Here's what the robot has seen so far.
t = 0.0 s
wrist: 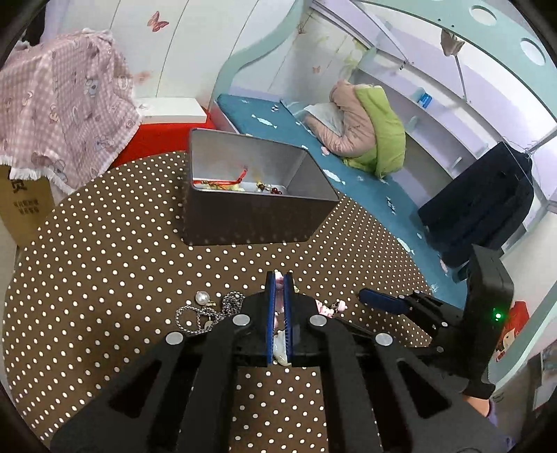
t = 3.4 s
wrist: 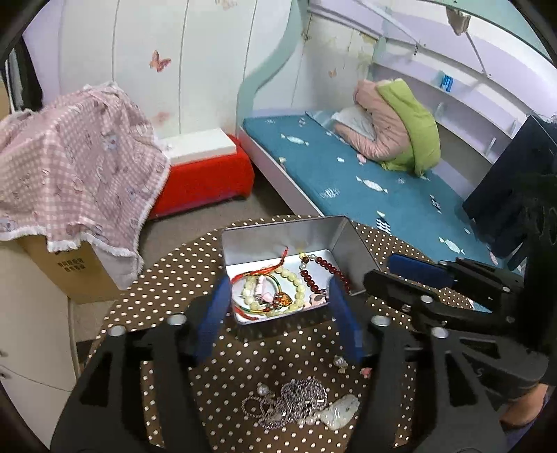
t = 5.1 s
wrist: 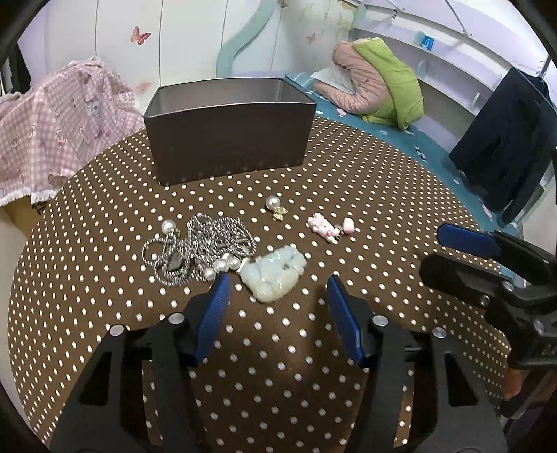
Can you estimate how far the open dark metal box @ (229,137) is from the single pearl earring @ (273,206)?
approximately 6.7 cm

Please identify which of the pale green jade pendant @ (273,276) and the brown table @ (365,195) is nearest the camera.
the pale green jade pendant

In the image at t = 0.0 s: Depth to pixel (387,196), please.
approximately 123.1 cm

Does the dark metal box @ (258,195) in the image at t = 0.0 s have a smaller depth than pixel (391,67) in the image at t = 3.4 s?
yes

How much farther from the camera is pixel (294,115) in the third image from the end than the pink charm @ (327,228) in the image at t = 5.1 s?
128.3 cm

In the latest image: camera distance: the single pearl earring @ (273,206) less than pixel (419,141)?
yes

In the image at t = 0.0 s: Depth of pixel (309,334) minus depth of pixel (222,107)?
approximately -106.0 cm

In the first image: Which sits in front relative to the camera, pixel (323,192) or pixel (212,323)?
pixel (212,323)

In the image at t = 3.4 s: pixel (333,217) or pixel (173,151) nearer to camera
pixel (333,217)

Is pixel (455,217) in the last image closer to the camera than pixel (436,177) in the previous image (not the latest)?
yes

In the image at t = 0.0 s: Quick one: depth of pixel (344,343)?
approximately 6.3 cm

